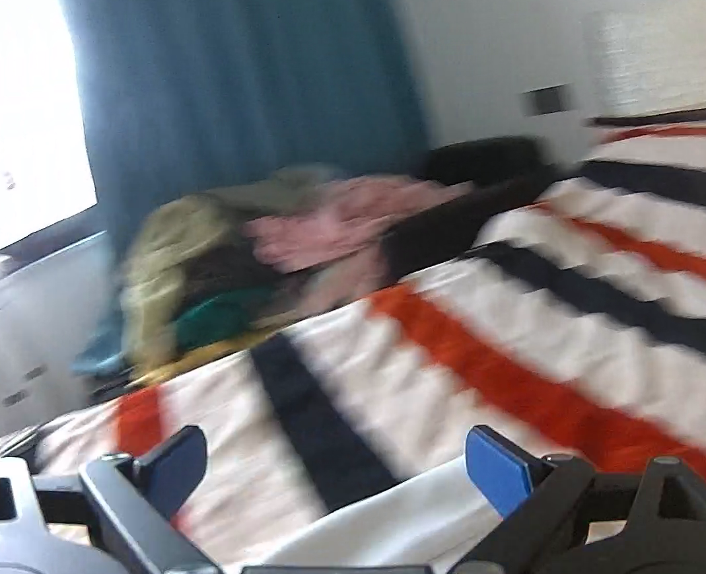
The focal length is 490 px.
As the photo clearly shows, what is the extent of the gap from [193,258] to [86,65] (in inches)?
31.21

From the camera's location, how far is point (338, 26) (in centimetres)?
173.8

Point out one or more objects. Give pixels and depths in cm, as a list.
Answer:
- striped blanket [559,329]: 52.8 cm

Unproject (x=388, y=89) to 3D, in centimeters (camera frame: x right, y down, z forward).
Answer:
(14.4, -79.9, 187.6)

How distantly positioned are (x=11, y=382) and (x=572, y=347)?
5.790 ft

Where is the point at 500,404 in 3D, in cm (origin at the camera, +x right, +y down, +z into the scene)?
(13.9, 10.9, 44.0)

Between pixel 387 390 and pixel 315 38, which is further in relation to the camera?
pixel 315 38

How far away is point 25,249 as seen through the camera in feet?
4.859

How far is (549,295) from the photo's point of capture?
1.964 feet

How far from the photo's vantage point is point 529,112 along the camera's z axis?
153.9 centimetres

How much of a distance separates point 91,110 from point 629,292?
154.9 centimetres

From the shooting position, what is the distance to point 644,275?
57.6cm

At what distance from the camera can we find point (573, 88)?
1.317m

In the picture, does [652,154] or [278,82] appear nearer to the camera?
[652,154]

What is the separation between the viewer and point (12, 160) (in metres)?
1.448

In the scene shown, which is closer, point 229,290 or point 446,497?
point 446,497

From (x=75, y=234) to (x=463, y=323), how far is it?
4.920 ft

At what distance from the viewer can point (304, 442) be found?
467 millimetres
